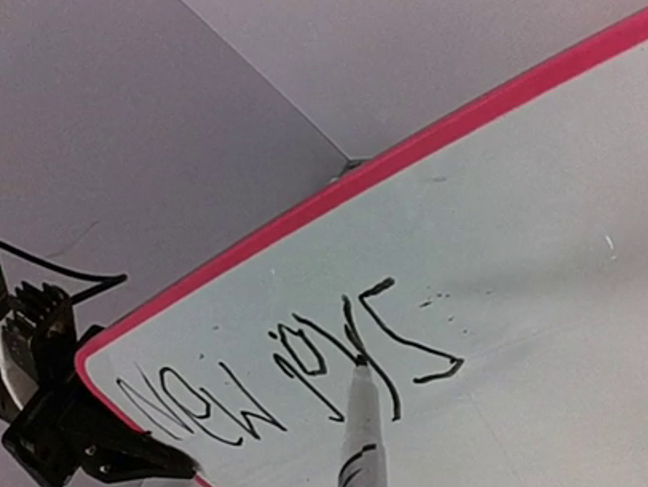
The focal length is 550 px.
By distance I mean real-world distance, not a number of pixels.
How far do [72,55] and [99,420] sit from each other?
567mm

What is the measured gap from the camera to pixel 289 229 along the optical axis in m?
0.174

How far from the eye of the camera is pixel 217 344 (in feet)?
0.721

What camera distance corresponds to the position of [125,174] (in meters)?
0.730

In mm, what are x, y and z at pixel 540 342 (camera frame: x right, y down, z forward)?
(70, 32, 167)

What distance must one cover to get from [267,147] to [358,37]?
0.272 meters

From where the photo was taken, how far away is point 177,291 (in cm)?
21.1

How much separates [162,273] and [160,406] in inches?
20.70

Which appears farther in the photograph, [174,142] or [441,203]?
[174,142]

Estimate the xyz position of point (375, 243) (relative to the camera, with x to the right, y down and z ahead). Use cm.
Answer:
(1.6, 0.0, 16.6)

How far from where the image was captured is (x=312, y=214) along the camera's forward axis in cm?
16.8

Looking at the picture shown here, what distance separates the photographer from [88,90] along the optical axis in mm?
690

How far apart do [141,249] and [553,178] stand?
0.692 m

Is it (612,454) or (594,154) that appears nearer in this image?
(594,154)

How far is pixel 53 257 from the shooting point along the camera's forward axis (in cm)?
68.2

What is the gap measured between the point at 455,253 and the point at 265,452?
157 mm

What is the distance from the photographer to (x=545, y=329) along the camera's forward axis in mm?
163

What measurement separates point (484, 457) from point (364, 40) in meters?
0.530

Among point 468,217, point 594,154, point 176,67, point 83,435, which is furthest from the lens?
point 176,67

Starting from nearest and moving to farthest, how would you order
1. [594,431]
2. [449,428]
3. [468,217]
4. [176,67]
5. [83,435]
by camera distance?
1. [468,217]
2. [594,431]
3. [449,428]
4. [83,435]
5. [176,67]

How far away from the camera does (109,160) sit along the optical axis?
71.5cm

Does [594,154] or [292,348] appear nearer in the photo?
[594,154]

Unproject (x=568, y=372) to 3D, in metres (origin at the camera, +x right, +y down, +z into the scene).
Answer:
(0.082, 0.043, 0.169)
